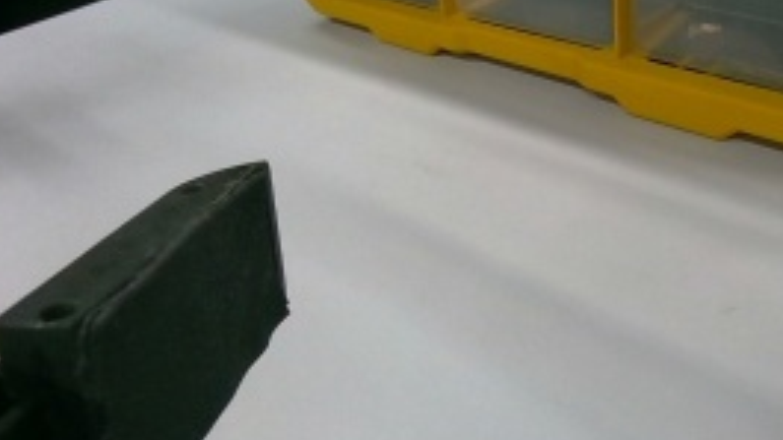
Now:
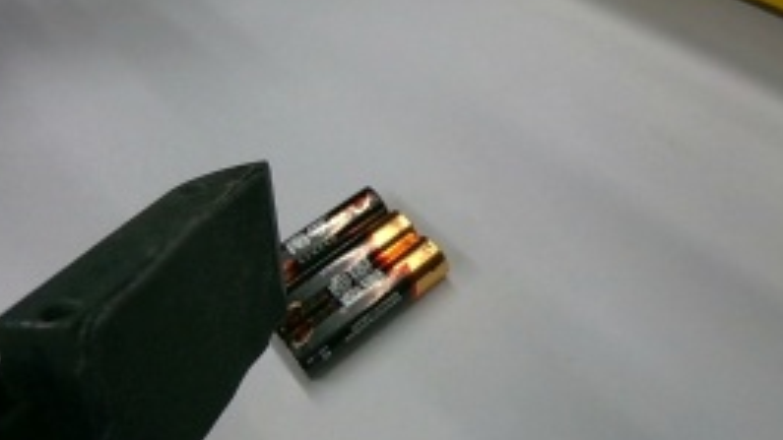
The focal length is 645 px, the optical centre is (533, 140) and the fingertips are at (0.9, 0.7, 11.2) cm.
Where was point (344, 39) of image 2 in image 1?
[190, 133]
